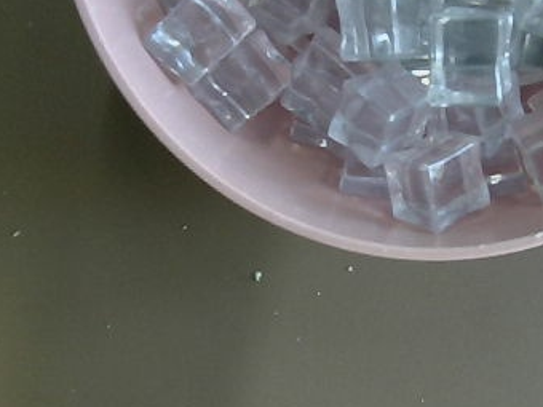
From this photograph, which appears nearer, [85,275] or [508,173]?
[508,173]

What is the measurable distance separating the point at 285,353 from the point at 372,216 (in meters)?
0.099

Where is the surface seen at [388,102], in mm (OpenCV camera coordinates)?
(34, -29, 213)

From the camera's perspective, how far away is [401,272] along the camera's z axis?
0.969 feet

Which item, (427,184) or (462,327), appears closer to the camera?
(427,184)

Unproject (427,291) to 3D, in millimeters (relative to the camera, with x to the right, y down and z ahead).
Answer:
(63, 36, 294)

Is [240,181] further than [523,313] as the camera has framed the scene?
No

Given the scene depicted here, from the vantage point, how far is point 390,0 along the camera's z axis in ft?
0.674

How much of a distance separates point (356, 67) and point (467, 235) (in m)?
0.062

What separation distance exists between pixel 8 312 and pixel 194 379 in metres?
0.081

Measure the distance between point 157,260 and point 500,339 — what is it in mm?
144

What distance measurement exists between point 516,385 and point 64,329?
18.7cm

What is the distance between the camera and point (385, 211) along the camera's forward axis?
0.756 ft

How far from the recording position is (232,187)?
0.659 feet

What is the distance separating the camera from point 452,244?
198 mm

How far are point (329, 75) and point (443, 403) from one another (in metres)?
0.148

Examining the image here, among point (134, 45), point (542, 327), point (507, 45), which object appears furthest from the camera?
point (542, 327)

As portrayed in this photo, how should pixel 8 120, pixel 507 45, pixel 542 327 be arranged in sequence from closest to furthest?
pixel 507 45 → pixel 542 327 → pixel 8 120

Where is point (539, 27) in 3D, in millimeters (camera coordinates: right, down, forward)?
(74, -49, 200)

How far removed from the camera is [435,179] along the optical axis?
21.1 cm

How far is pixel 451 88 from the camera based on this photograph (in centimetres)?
20.5

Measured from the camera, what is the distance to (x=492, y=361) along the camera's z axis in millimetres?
293

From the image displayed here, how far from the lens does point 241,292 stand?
30.3cm
